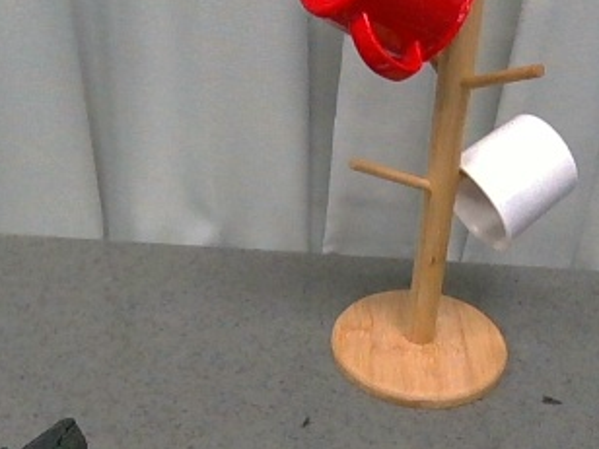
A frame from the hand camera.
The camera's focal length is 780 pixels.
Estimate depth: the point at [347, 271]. 26.5 in
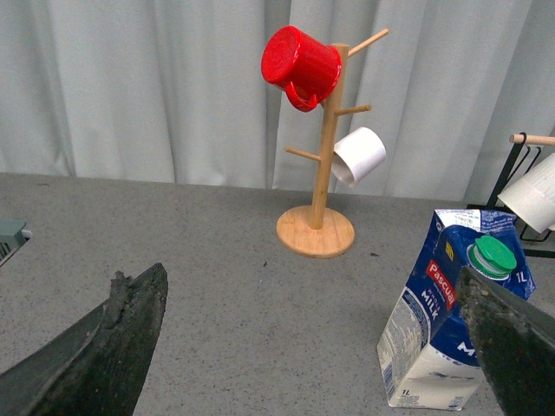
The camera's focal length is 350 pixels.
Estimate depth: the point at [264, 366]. 14.9 in
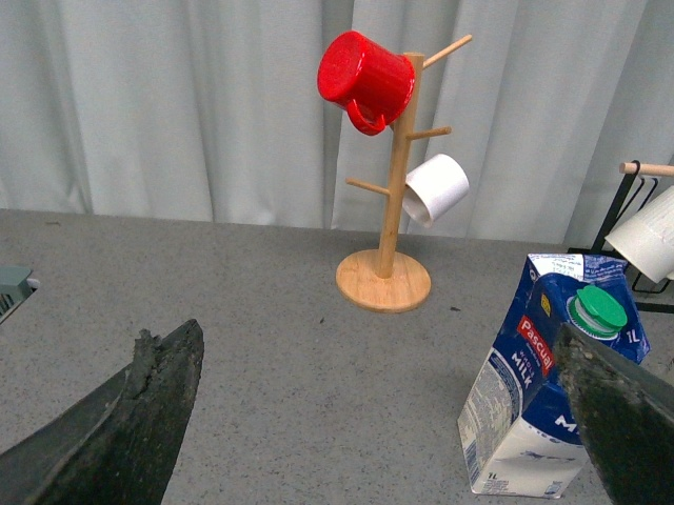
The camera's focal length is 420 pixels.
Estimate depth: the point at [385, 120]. 16.4 in
